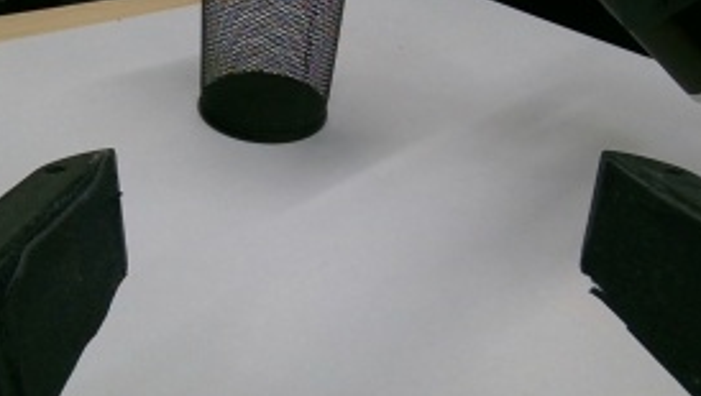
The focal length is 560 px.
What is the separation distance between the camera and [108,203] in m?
0.09

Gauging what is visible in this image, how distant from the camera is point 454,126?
38.5 centimetres

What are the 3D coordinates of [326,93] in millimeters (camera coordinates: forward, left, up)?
(339, 15, 65)

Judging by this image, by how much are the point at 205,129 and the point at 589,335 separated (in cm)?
23.3

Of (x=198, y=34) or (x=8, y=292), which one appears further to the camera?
(x=198, y=34)

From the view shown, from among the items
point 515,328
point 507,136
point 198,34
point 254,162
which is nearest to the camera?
point 515,328

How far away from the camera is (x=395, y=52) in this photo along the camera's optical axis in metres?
0.47

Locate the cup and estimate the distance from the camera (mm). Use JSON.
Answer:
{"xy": [272, 31], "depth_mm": 289}

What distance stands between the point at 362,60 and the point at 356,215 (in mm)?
201

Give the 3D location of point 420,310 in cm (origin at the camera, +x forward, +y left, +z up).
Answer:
(24.8, -3.0, -4.9)

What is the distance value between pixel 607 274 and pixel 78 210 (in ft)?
0.29

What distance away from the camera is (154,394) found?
0.637 feet

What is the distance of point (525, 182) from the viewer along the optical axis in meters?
0.34

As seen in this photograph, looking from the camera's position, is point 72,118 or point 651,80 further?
point 651,80

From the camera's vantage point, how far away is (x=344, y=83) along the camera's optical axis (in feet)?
1.35

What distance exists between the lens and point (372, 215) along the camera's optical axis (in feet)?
0.97

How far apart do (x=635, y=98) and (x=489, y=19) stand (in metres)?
0.18

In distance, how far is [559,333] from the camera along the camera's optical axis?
0.25 m
